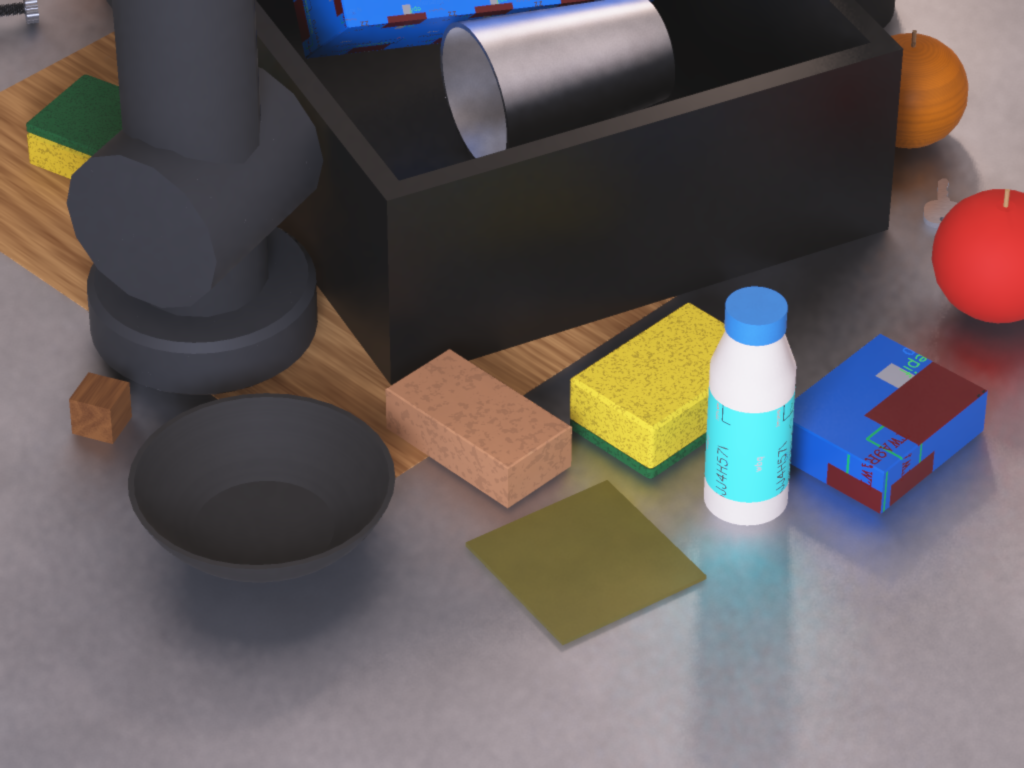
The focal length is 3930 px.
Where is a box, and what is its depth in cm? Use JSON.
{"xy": [883, 422], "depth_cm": 197.8}
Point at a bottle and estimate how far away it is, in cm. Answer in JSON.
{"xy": [750, 411], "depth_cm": 191.3}
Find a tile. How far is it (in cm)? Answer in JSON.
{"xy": [585, 562], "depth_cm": 193.6}
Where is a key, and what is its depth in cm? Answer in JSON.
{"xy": [938, 205], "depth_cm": 215.9}
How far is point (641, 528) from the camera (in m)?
1.955
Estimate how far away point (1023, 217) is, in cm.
204.9
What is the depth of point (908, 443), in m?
1.966
